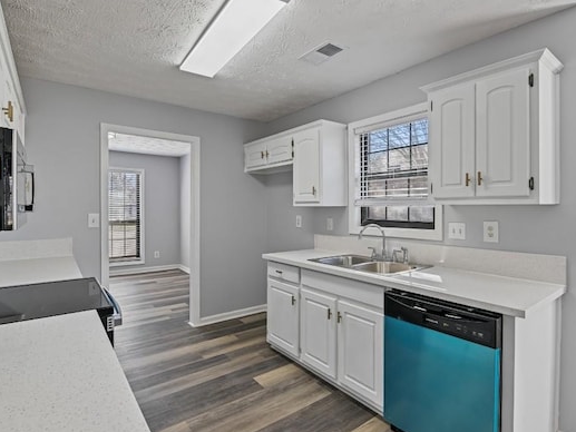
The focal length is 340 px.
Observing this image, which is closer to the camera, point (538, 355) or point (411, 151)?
point (538, 355)

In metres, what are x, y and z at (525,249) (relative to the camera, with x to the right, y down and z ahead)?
(1.39, 0.20, 1.92)

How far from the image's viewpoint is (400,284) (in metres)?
1.92

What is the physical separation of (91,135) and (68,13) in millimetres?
1424

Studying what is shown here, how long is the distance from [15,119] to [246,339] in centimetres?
253

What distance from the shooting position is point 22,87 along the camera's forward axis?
296 cm

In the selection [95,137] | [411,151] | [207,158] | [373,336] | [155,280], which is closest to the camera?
[373,336]

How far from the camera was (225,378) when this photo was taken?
106 inches

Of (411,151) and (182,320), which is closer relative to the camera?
(411,151)

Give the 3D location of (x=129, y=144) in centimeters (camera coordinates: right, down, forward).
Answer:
(-263, -121, 597)

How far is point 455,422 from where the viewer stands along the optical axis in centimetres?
165

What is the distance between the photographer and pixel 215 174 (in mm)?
3976

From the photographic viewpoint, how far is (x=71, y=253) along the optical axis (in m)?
3.20

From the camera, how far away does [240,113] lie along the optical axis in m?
3.96

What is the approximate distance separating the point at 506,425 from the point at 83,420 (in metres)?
1.69

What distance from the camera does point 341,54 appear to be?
2.41 meters

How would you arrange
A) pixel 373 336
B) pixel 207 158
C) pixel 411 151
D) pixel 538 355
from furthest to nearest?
1. pixel 207 158
2. pixel 411 151
3. pixel 373 336
4. pixel 538 355

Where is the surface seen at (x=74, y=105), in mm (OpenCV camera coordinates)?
(-1880, -984, 3188)

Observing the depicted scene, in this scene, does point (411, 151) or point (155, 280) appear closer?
point (411, 151)

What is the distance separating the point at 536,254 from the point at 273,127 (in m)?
3.13

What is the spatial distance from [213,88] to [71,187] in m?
1.52

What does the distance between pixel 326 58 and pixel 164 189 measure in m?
5.55

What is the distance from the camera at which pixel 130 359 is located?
3.08m
